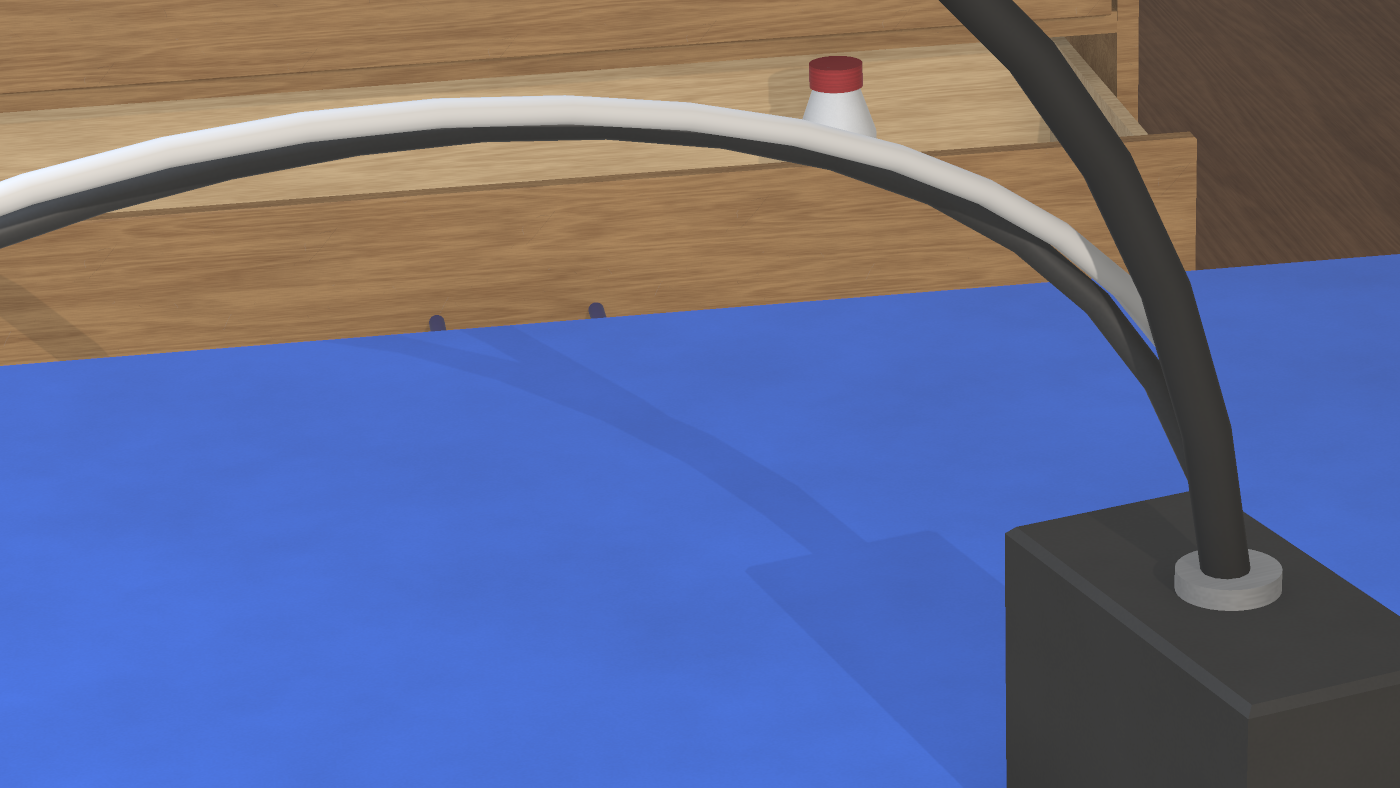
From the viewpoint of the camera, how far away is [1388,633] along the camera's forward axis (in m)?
0.794

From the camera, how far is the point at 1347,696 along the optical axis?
771mm

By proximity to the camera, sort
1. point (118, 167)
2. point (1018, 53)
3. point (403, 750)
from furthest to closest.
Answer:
point (403, 750) > point (1018, 53) > point (118, 167)

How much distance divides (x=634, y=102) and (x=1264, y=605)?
19.6 centimetres

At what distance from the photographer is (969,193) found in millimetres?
771

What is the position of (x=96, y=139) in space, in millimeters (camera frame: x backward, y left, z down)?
(-2093, 346, -146)

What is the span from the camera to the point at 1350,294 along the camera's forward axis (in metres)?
1.232

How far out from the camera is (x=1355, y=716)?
77.3 centimetres

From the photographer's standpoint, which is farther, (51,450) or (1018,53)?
(51,450)

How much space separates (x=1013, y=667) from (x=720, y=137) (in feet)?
0.548

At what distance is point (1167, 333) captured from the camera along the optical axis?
2.576 ft

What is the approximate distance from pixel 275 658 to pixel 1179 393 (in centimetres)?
30.5

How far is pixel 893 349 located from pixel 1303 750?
44.2cm

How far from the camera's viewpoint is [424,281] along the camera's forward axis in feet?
6.033

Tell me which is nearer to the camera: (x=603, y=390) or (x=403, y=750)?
(x=403, y=750)

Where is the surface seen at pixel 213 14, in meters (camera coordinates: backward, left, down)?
(-1.964, 0.262, -0.204)

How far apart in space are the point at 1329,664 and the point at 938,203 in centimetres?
12.9

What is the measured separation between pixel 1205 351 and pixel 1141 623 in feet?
0.205

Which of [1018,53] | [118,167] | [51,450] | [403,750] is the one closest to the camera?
[118,167]

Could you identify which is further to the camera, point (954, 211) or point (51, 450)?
point (51, 450)

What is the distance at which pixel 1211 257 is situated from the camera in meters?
3.516

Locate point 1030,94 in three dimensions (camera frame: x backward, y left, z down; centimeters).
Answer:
(-75.7, -6.8, -6.2)

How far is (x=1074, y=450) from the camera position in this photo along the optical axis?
1111mm
